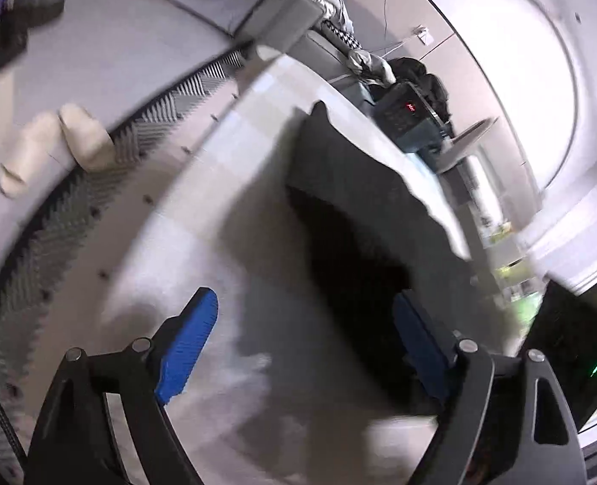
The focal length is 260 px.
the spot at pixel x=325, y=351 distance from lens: 20.3 cm
